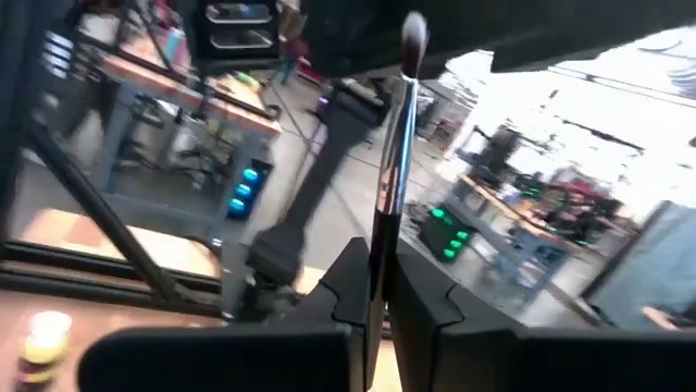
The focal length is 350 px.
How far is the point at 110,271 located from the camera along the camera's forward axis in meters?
0.53

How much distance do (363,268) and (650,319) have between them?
3.19 m

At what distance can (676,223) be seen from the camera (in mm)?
4016

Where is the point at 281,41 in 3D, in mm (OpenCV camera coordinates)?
(-26, -61, 143)

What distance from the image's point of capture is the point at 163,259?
61.3 centimetres

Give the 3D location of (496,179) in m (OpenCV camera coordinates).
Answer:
(1.663, -0.160, 3.911)

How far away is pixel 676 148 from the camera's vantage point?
12.087 ft

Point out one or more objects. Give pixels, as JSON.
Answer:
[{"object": "thin paintbrush", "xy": [394, 142]}]

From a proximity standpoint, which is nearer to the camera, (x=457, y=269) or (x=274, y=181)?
(x=274, y=181)

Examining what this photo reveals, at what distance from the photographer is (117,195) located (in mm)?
1822

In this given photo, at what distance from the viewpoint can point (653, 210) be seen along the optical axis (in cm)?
415.9

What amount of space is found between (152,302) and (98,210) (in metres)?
0.17

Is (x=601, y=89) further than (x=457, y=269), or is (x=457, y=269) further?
(x=601, y=89)

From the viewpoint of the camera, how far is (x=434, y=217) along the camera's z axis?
3939 mm

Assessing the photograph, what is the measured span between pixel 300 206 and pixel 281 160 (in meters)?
3.50

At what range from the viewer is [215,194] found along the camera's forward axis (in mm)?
2303

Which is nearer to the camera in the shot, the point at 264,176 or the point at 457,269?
the point at 264,176

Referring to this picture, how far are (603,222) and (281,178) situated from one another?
130.52 inches
